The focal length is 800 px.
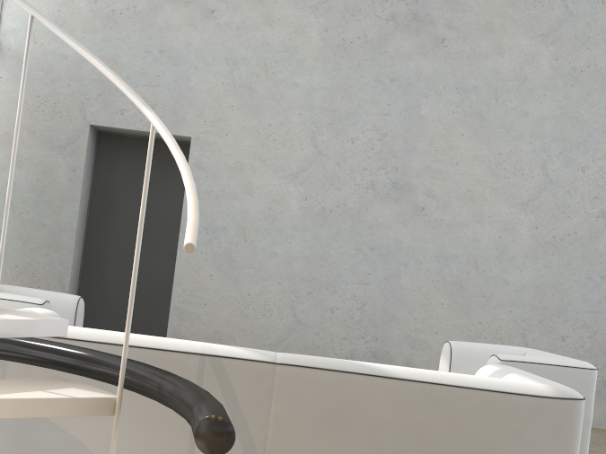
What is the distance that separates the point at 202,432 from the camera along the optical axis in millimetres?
1879

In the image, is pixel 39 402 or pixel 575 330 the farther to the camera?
pixel 575 330

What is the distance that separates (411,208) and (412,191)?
150 millimetres

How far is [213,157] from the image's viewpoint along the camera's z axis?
6976 millimetres

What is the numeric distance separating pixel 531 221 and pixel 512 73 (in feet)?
4.32

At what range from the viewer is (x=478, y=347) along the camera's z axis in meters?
5.51

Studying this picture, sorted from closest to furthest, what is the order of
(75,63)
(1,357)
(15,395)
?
(15,395)
(1,357)
(75,63)

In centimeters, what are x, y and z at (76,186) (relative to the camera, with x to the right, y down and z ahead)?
(-198, -36, 689)

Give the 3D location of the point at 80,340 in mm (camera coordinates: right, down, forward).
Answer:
(-904, 461, 3176)

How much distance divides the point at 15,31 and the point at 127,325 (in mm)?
5272

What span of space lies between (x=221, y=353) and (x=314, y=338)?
149 inches

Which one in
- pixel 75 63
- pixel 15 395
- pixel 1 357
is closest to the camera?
pixel 15 395

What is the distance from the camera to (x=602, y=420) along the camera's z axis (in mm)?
7105

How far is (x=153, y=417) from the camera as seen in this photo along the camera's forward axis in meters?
3.18

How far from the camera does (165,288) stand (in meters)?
7.24

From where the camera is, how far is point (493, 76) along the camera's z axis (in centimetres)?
717

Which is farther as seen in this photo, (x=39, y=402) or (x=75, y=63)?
(x=75, y=63)

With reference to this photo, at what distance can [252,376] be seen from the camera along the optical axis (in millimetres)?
3218

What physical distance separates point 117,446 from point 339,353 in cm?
396

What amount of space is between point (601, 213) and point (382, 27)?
2.52 meters

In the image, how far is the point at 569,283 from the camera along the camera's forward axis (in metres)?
7.14

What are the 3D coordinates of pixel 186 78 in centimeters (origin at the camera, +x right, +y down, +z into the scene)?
(-103, -131, 699)

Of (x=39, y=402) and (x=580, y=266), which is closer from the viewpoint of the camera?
(x=39, y=402)
